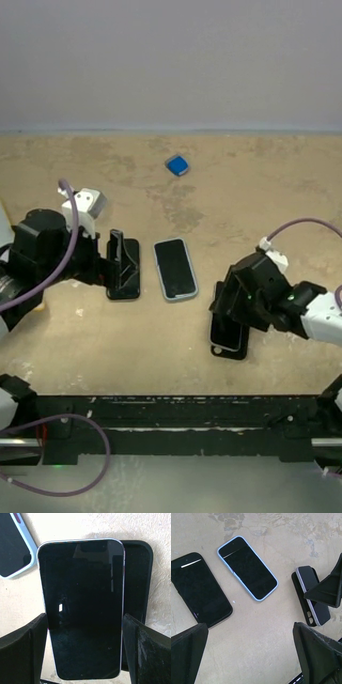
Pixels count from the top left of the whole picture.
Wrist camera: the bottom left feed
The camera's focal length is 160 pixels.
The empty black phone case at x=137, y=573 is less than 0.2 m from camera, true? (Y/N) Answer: Y
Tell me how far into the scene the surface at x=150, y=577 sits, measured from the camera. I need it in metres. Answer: 0.141 m
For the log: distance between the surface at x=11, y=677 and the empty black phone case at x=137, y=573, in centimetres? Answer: 12.2 cm
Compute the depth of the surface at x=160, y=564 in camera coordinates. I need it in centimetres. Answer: 13.6 cm
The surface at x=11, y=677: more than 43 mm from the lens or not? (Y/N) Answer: Y
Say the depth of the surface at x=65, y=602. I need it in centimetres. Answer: 13.7 cm
